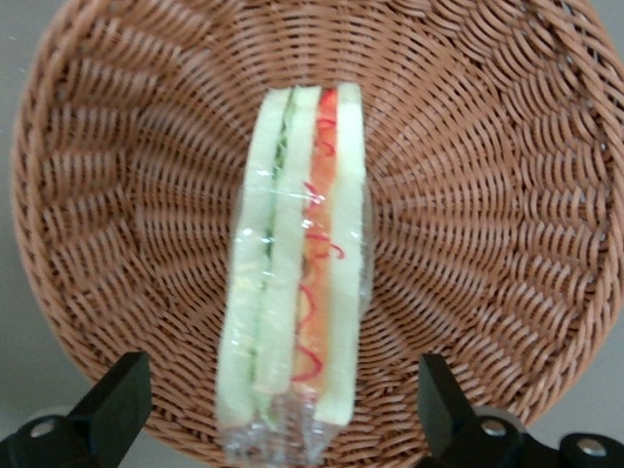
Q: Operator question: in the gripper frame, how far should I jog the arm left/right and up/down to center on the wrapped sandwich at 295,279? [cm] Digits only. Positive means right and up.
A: 0.3, 2.8
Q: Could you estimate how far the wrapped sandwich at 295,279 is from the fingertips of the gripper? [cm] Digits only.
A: 2.9
